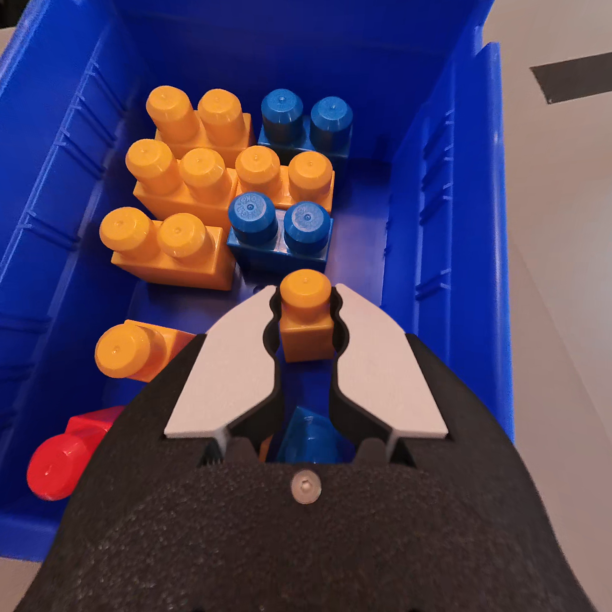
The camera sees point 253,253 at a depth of 16 centimeters.
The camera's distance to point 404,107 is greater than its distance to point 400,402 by 11 centimeters.
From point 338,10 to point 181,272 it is 17 centimeters.
